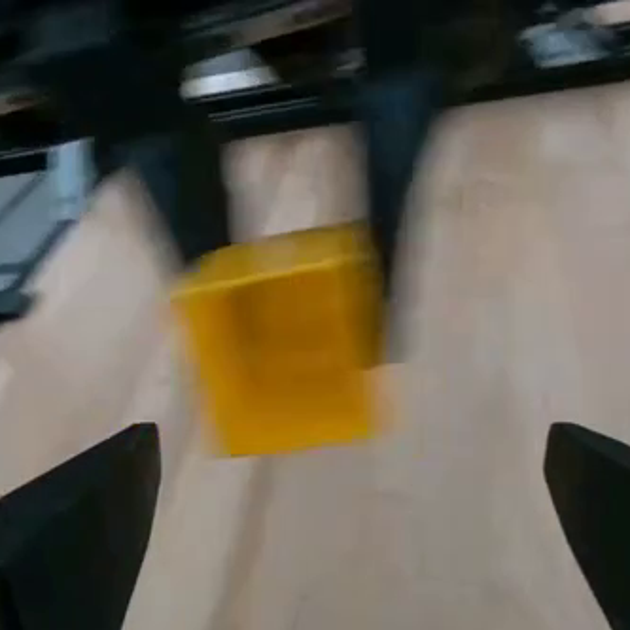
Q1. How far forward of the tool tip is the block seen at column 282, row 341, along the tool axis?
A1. Around 0.3 inches forward.

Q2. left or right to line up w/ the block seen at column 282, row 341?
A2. Left, as far as I can tell.

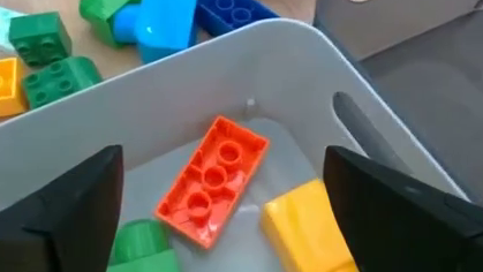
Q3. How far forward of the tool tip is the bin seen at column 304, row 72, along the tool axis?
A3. Around 3.1 inches forward.

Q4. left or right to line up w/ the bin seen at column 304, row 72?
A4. Right, as far as I can tell.

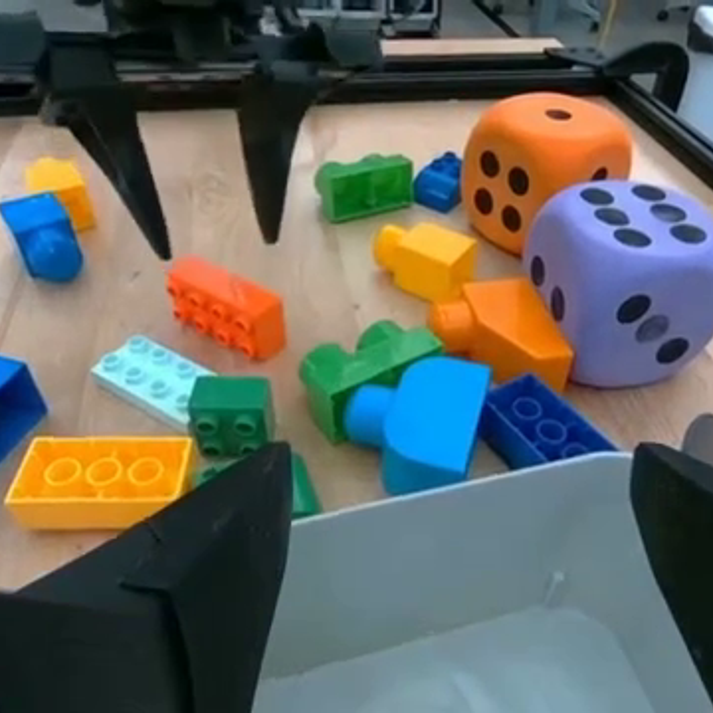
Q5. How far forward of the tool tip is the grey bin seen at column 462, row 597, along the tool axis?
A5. Around 3.1 inches forward.

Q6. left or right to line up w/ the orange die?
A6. Right, as far as I can tell.

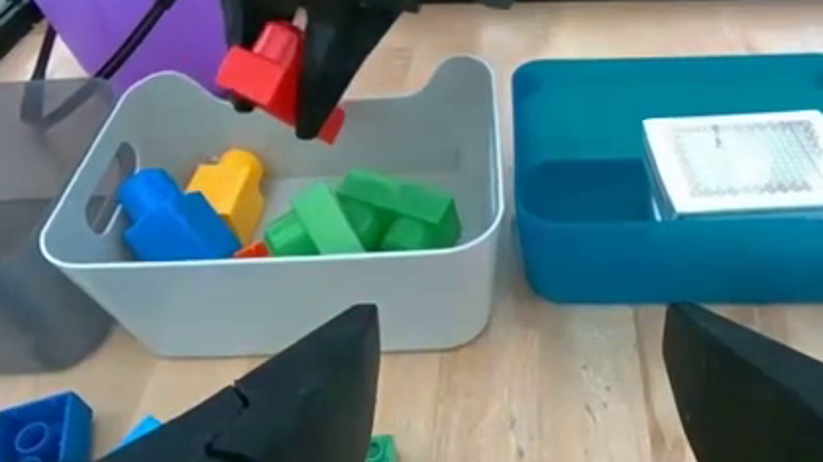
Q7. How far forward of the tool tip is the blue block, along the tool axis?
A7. Around 4.9 inches forward.

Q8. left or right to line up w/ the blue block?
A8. Left, as far as I can tell.

